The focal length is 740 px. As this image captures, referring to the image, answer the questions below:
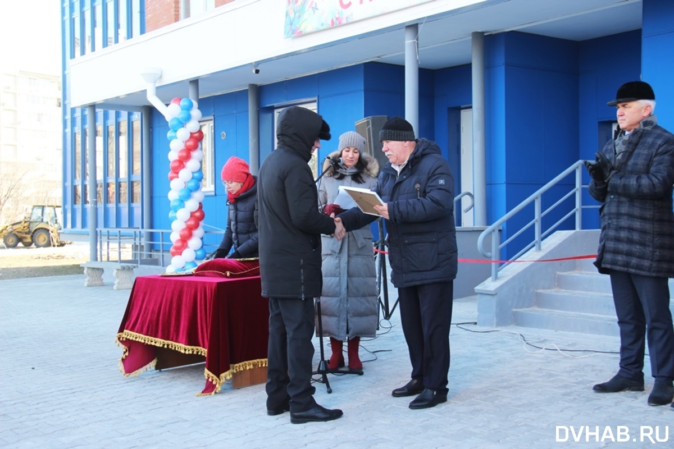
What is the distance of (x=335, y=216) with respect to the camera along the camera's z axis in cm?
535

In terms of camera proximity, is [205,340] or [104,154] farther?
[104,154]

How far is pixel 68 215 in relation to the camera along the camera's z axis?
22.2 metres

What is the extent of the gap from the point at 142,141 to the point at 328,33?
8.76m

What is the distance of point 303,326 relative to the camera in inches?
186

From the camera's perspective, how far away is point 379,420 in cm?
461

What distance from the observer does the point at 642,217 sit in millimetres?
4855

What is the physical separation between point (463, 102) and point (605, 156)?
7662 millimetres

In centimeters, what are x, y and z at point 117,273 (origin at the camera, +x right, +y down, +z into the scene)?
(-414, 91, 1395)

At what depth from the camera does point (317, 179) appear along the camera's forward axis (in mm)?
5539

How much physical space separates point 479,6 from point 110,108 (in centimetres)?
1117

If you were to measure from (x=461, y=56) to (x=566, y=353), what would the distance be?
6.65m

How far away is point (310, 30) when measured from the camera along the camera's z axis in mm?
10906

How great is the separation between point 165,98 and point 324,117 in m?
4.89

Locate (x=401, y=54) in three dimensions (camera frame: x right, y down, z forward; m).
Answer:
(1.04, -2.73, 11.88)

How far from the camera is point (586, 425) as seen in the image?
4371mm

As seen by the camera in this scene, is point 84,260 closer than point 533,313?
No

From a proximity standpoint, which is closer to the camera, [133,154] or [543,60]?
[543,60]

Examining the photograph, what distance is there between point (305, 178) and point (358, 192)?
1.26 feet

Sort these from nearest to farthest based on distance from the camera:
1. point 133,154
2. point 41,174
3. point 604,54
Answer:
point 604,54, point 133,154, point 41,174

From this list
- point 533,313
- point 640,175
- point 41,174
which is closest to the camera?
point 640,175

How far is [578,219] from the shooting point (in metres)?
8.81

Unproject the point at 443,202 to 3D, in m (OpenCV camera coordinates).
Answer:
(0.69, -0.14, 4.83)
